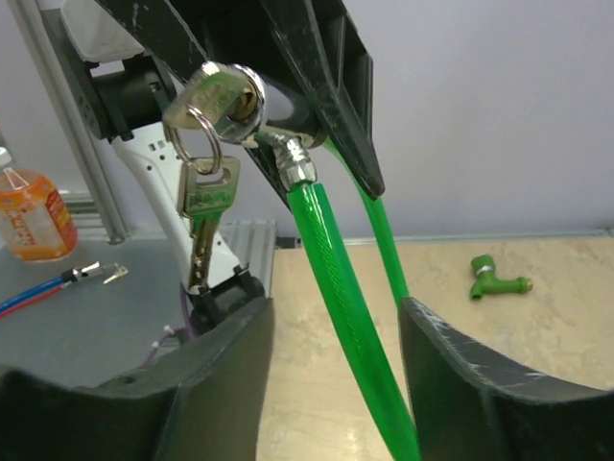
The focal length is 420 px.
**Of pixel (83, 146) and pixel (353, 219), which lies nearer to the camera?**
pixel (83, 146)

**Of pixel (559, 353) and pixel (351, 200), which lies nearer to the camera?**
pixel (559, 353)

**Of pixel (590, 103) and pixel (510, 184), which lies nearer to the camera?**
pixel (590, 103)

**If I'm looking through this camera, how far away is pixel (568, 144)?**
28.5 inches

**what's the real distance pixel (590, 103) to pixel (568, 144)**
3.1 inches

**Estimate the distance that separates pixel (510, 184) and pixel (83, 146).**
29.9 inches

